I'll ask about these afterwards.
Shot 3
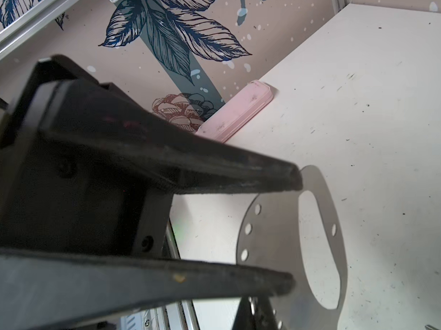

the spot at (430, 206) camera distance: 10.9 inches
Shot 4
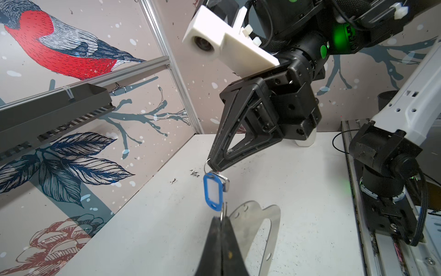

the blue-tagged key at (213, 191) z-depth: 5.8 inches
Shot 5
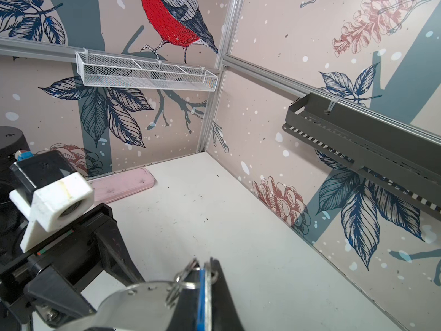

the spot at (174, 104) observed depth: 30.3 inches
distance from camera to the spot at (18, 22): 14.7 inches
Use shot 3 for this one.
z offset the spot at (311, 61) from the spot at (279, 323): 19.6 inches
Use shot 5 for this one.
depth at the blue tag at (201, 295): 2.8 inches
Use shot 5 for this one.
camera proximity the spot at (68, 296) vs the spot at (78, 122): the spot at (68, 296)
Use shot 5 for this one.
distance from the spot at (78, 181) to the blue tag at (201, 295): 4.8 inches
